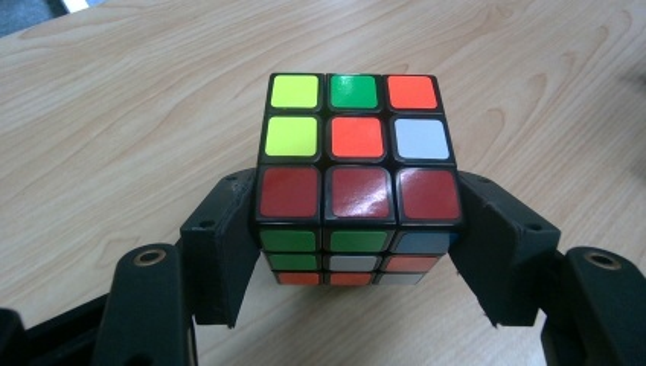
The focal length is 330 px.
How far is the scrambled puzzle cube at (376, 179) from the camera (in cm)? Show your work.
Actual span ≈ 4.7 cm
Edges: (256, 179), (456, 179)
Span in the image = 456 − 256 = 200 px
Depth = focal length × actual span ÷ span in the image = 330 × 4.7 ÷ 200 = 7.8 cm
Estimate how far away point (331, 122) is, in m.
0.083
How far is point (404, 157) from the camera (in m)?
0.079
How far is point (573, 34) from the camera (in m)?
0.242
